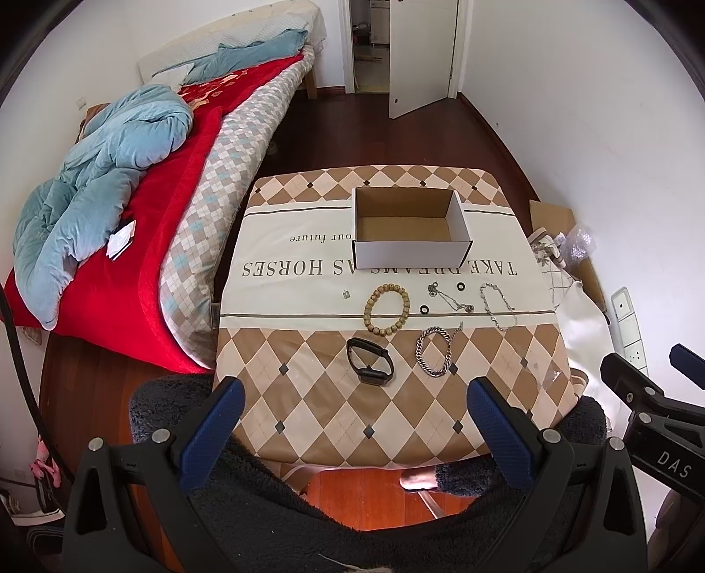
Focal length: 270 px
Tell me the distance from the viewpoint to point (342, 513).
23.5 inches

Camera distance of point (187, 424)?
2.8 inches

closest to cam between point (330, 440) and point (183, 353)?
point (330, 440)

